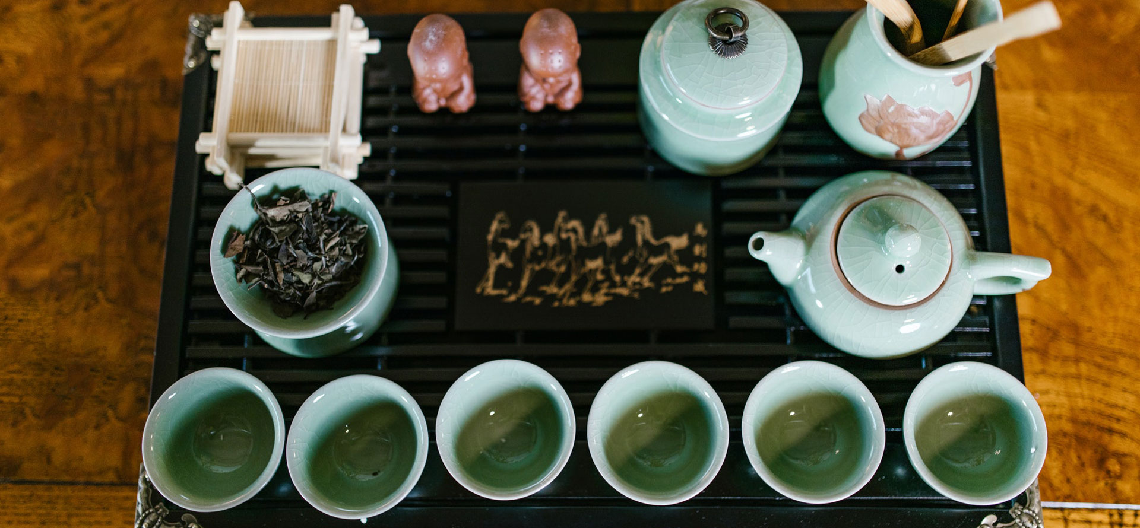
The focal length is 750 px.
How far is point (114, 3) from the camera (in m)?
0.48
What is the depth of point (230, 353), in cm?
39.3
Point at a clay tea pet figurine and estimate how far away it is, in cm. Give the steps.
Pixel: (550, 61)
Endpoints: (550, 9), (550, 104)
Apparent size = 104 - 9 = 95 px
Actual size: about 4.8 cm
Distance = focal length * actual size / apparent size = 750 * 4.8 / 95 = 37.9 cm
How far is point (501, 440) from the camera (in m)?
0.38
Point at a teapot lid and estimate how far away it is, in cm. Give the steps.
Pixel: (893, 250)
Endpoints: (841, 224), (946, 277)
Apparent size = sqrt((946 - 841)^2 + (277 - 224)^2) = 118 px
Actual size: about 5.4 cm
Distance = focal length * actual size / apparent size = 750 * 5.4 / 118 = 34.3 cm
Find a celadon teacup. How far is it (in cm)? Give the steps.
Pixel: (319, 323)
Endpoints: (244, 191), (365, 339)
Apparent size = sqrt((365 - 244)^2 + (339 - 191)^2) = 191 px
Actual size: about 9.2 cm
Distance = focal length * actual size / apparent size = 750 * 9.2 / 191 = 36.1 cm
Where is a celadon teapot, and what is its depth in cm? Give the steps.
Pixel: (884, 264)
Endpoints: (748, 248), (1044, 277)
Apparent size = sqrt((1044 - 748)^2 + (277 - 248)^2) = 297 px
Actual size: about 13.8 cm
Distance = focal length * actual size / apparent size = 750 * 13.8 / 297 = 34.8 cm
